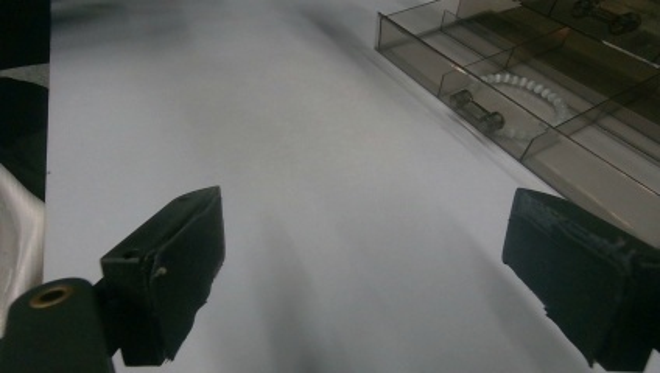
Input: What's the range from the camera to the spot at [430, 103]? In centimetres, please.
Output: 23.2 centimetres, roughly.
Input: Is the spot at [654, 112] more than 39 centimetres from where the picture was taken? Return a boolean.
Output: False
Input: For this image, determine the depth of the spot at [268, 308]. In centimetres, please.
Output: The spot at [268, 308] sits about 14.3 centimetres away.
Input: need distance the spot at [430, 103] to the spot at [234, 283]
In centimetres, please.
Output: It comes to 17.1 centimetres.
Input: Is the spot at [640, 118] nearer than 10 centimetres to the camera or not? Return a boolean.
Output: False
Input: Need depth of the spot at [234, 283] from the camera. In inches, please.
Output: Around 5.9 inches.
